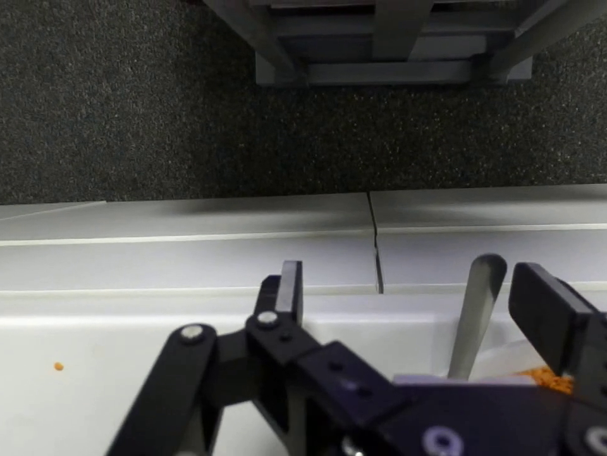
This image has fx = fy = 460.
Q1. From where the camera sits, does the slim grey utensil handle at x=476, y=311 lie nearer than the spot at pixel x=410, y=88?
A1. Yes.

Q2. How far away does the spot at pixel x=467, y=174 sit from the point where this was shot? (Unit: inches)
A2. Approximately 40.4 inches.

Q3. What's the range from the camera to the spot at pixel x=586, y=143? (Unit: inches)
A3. I'd say 38.7 inches.

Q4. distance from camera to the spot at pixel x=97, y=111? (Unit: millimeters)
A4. Depth: 1107 millimeters.

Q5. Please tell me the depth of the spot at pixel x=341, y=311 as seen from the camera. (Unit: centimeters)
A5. It's roughly 21.0 centimeters from the lens.

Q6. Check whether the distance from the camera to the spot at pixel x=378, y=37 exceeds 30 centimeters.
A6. Yes.

